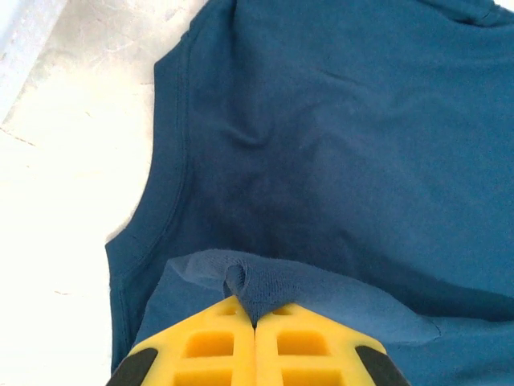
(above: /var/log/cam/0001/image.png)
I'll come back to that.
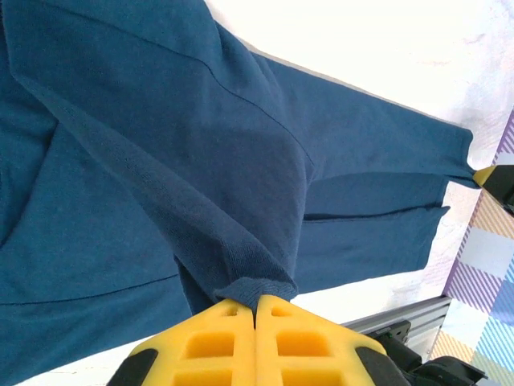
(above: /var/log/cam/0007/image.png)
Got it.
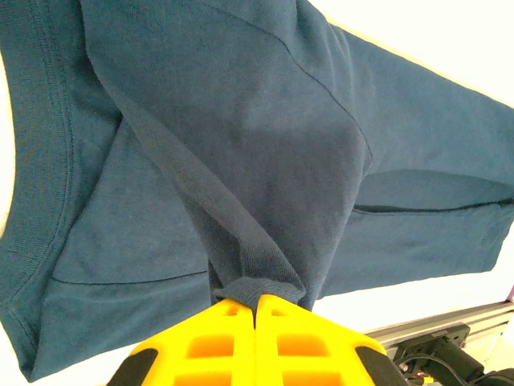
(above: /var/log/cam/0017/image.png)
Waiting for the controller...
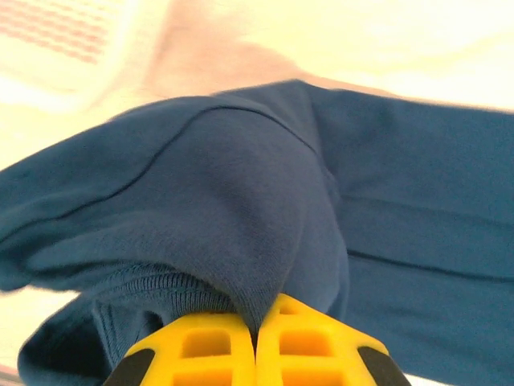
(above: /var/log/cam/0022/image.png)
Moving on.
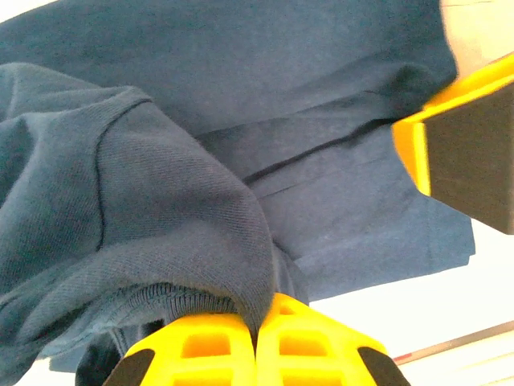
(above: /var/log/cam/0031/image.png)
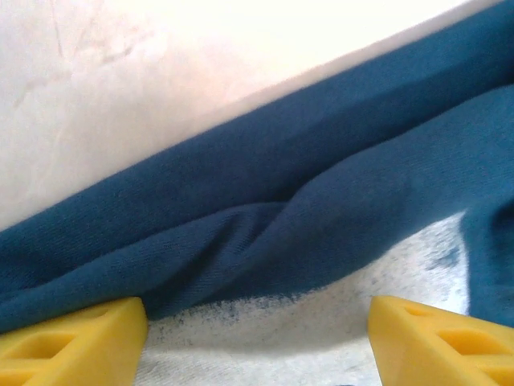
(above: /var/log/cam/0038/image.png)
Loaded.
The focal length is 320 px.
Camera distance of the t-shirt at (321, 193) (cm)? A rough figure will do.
9 cm
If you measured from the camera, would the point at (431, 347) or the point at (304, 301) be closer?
The point at (431, 347)
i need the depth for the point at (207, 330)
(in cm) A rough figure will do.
10 cm
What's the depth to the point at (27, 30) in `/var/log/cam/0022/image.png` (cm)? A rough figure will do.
30 cm
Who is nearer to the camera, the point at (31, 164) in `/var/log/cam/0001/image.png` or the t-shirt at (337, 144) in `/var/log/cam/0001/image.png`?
The point at (31, 164) in `/var/log/cam/0001/image.png`
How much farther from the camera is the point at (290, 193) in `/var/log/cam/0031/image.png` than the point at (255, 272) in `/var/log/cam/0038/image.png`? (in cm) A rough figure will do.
11 cm
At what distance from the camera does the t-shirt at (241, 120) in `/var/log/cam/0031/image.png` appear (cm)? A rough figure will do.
18 cm
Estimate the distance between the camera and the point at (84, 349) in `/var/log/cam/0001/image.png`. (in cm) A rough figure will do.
22 cm
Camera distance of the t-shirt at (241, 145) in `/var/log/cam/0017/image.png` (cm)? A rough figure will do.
19 cm
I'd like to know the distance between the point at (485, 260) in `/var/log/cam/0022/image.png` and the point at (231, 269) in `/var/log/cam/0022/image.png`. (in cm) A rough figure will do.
26 cm
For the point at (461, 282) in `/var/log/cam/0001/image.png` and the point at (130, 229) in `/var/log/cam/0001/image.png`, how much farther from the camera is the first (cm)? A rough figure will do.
5 cm
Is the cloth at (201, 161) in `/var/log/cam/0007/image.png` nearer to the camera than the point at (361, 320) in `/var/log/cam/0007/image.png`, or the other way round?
The cloth at (201, 161) in `/var/log/cam/0007/image.png`
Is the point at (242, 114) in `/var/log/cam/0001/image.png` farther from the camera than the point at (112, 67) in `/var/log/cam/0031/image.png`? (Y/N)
Y
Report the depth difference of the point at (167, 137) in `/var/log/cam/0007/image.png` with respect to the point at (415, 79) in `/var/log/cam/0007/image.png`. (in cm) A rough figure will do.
-18 cm
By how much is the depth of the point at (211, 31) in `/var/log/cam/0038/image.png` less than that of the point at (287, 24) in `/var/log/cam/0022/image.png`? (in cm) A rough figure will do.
18 cm
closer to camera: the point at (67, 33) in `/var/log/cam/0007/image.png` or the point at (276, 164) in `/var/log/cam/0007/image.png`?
The point at (67, 33) in `/var/log/cam/0007/image.png`
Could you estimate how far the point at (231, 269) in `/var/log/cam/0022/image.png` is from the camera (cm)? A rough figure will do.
7 cm
